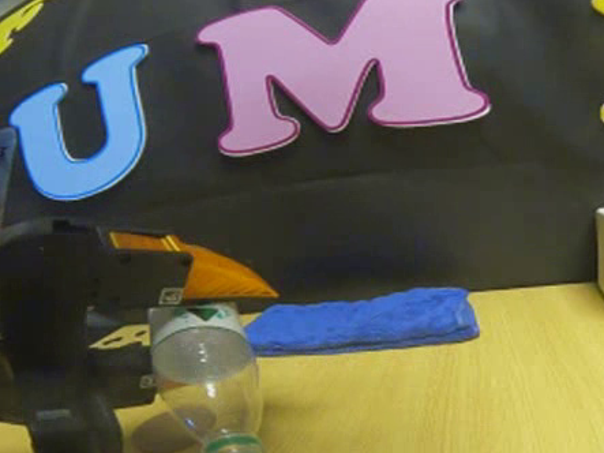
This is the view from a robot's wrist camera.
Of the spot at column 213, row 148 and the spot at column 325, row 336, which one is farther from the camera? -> spot at column 213, row 148
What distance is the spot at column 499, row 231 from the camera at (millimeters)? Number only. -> 615
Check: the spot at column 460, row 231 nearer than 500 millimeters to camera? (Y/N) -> N
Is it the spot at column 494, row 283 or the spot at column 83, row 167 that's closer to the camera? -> spot at column 494, row 283
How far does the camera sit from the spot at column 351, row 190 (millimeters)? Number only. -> 661
